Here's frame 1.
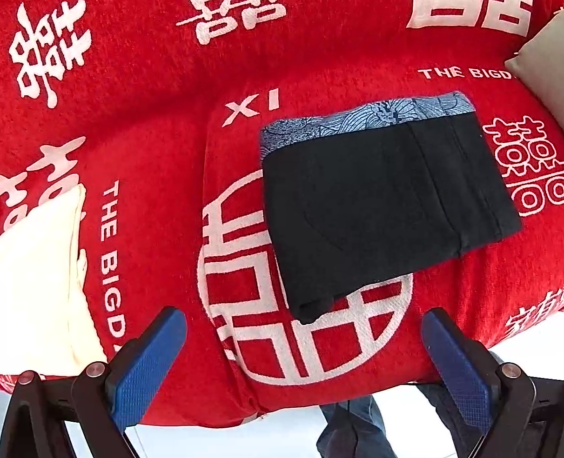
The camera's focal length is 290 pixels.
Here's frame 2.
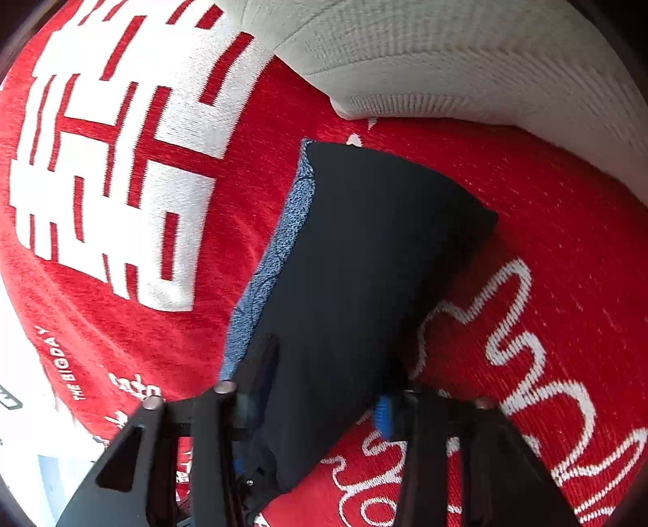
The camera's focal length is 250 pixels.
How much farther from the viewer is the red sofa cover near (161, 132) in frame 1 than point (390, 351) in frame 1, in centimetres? Around 15.4 centimetres
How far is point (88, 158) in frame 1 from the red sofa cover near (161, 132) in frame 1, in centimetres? Around 17.9 centimetres
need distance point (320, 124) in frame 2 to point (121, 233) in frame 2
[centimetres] Around 23.7 centimetres
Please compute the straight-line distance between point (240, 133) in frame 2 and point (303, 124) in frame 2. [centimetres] Around 5.8 centimetres
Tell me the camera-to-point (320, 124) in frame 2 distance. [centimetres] Around 19.7 centimetres
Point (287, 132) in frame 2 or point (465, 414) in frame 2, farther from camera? Point (287, 132) in frame 2
